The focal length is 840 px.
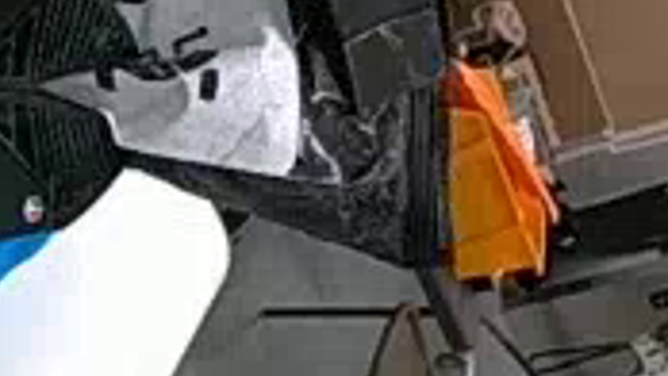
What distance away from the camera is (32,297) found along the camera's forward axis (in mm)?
559

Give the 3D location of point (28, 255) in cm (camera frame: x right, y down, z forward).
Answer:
(-16.4, 3.5, 47.1)

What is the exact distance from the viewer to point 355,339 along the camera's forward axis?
2836 millimetres

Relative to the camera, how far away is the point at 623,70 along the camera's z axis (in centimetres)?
346.7

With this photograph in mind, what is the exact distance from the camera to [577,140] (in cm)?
365.8

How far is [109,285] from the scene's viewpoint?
632 mm

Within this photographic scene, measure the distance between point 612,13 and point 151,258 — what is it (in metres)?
3.094

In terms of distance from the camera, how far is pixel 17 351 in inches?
21.23

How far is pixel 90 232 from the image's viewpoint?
0.624 meters

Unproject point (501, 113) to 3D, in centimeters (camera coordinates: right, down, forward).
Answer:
(28.5, -12.8, 140.4)

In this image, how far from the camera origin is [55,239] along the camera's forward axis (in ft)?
1.933

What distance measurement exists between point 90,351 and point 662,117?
131.44 inches

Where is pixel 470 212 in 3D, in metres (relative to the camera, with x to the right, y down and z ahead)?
(0.228, 0.040, 1.395)

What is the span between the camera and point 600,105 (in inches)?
139.98
